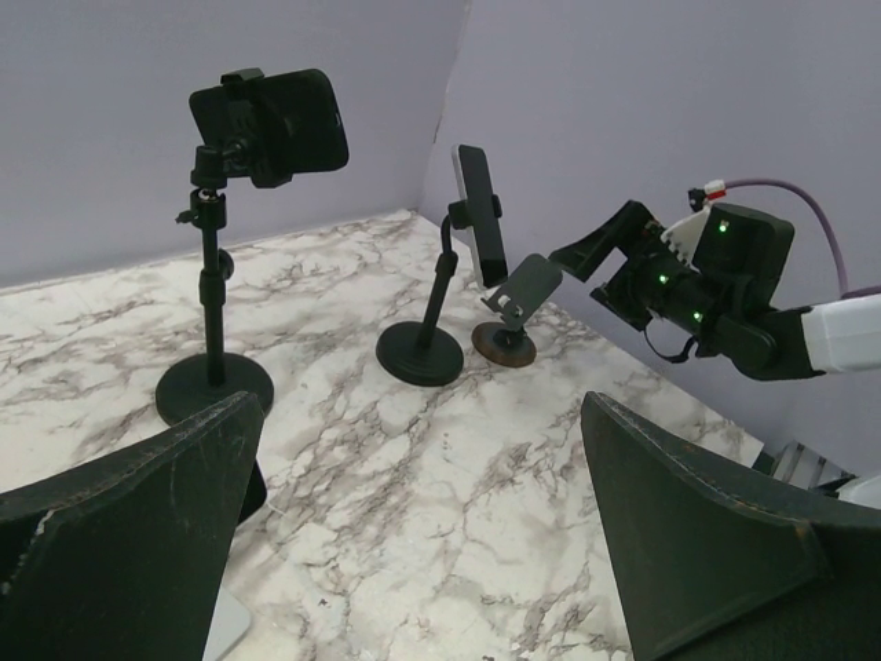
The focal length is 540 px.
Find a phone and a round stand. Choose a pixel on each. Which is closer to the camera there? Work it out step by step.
Phone: at (470, 159), depth ≈ 53.8 cm
Round stand: at (435, 365), depth ≈ 66.6 cm
Compare the depths: 53.8 < 66.6
Closer to the camera: phone
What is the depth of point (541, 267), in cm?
70.7
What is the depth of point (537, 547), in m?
0.512
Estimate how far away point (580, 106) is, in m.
0.798
